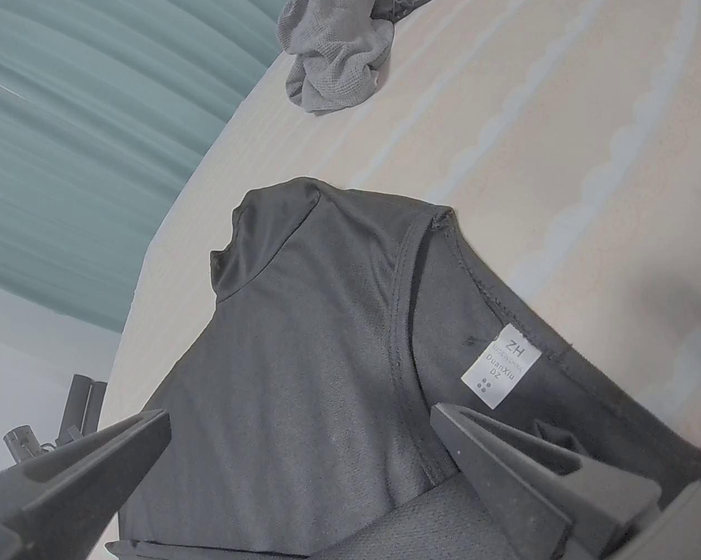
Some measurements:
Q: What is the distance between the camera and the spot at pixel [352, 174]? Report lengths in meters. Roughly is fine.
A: 0.24
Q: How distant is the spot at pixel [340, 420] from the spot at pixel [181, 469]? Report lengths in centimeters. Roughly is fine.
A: 23
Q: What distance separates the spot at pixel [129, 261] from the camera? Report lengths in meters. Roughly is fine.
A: 1.63
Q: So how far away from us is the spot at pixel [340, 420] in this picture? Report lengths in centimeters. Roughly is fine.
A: 15
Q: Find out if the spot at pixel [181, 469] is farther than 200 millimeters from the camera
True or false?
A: True
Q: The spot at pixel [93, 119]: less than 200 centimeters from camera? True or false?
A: True
